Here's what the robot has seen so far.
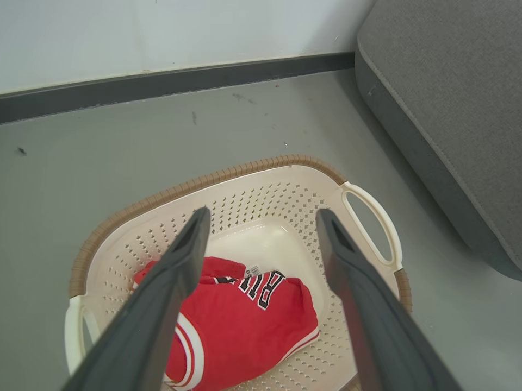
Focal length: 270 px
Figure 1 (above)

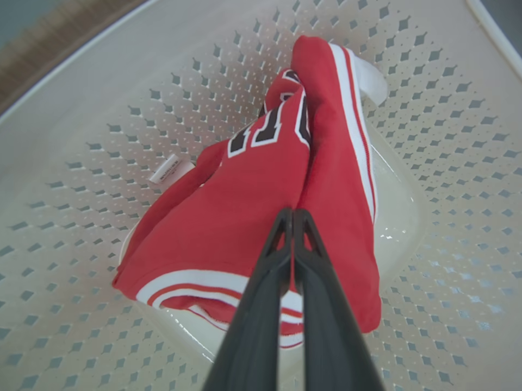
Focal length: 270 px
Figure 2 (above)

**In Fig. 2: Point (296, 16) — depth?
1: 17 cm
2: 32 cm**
1: 17 cm

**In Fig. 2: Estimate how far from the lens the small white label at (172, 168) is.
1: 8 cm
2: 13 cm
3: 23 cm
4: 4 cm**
3: 23 cm

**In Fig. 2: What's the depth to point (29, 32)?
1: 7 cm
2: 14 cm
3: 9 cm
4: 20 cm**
3: 9 cm

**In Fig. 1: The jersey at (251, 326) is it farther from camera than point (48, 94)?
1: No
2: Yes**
1: No

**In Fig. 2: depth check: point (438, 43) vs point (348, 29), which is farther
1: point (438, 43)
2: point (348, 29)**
2: point (348, 29)

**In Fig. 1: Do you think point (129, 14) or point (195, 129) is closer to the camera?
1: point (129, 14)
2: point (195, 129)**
1: point (129, 14)

